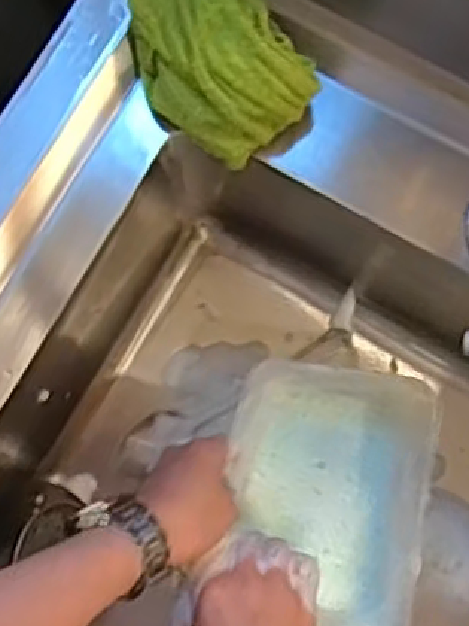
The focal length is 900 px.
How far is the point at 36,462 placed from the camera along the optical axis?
1.955ft

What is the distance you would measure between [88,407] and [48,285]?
191mm

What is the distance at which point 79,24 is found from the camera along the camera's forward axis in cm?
45.4

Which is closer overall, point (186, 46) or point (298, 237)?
point (186, 46)

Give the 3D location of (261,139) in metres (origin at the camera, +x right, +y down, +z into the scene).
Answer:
(0.013, -0.086, 0.438)

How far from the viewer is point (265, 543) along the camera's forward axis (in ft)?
1.755

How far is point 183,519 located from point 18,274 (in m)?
0.158

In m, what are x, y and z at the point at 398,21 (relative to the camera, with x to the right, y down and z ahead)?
(0.120, -0.214, 0.648)

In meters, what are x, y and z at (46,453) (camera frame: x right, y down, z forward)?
(-0.125, 0.093, 0.604)

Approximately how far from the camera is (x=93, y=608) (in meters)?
0.428

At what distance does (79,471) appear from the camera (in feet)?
2.019

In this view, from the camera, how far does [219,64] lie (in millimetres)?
418

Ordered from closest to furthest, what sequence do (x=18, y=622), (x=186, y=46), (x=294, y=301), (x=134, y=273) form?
1. (x=18, y=622)
2. (x=186, y=46)
3. (x=134, y=273)
4. (x=294, y=301)

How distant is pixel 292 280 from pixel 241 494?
15.2 centimetres

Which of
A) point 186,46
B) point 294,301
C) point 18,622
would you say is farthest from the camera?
point 294,301

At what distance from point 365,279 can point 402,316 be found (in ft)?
0.124

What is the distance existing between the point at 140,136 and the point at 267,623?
0.270 m

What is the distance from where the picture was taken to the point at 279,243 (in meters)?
0.639

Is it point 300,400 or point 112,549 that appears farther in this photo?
point 300,400

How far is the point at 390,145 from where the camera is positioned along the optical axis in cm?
45.9

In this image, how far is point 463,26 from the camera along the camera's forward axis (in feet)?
2.079

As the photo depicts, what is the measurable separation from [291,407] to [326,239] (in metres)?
0.121
